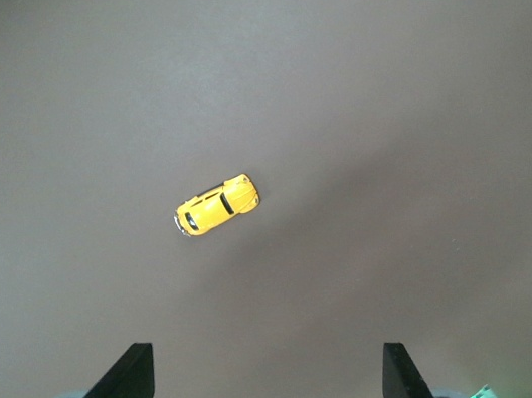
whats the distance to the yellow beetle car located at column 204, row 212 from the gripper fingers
33.9 cm
